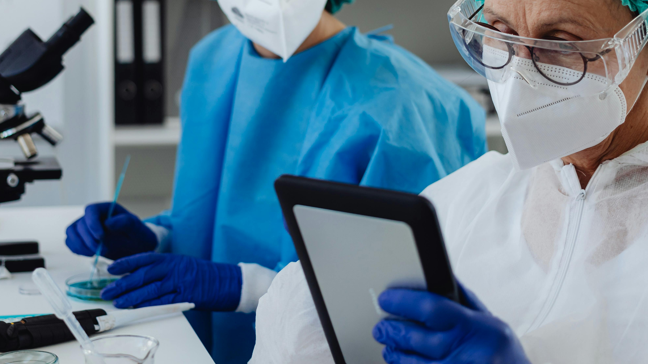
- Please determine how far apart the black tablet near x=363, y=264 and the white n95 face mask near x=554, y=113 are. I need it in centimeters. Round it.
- 26 centimeters
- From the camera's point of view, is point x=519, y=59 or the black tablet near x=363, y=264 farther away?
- point x=519, y=59
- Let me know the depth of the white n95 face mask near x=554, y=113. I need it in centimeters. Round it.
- 105 centimeters
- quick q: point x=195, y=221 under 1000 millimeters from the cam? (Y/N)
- N
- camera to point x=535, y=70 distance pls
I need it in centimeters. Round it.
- 105 centimeters
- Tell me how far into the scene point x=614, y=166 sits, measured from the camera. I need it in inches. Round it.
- 41 inches
